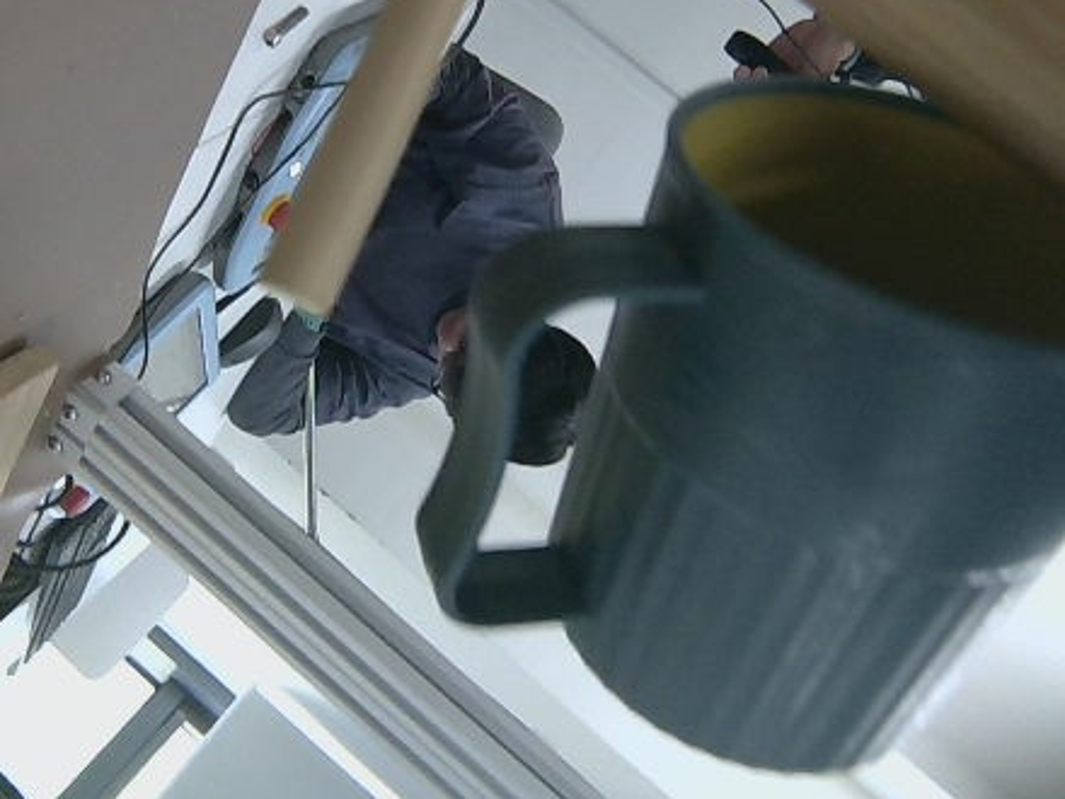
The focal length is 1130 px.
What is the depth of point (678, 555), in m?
0.174
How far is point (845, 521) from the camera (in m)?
0.155
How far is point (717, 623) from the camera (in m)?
0.174
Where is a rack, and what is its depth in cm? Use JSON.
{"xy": [400, 42], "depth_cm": 13.7}
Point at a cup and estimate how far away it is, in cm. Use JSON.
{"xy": [836, 478], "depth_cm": 15.2}
